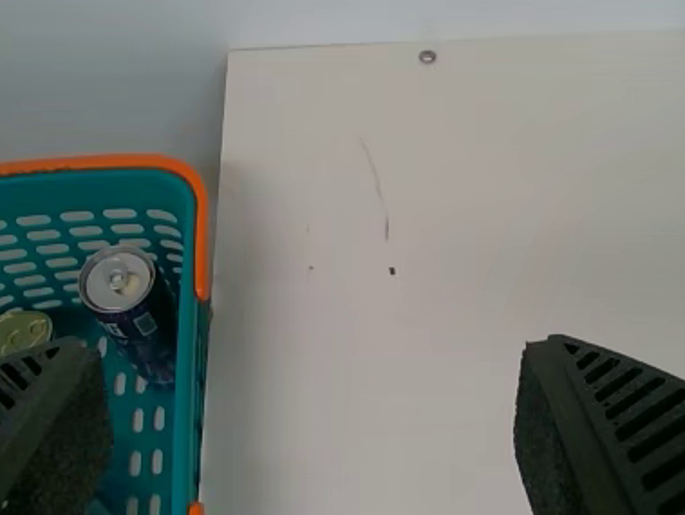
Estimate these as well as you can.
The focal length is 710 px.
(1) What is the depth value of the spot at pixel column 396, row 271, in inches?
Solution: roughly 19.7 in
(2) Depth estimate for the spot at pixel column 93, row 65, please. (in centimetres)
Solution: roughly 62.3 cm
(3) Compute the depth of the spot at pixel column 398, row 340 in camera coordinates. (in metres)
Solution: roughly 0.474 m
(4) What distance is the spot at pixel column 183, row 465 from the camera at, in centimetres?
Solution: roughly 37.4 cm
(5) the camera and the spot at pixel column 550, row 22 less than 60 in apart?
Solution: yep
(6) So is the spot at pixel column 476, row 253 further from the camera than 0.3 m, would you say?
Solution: yep
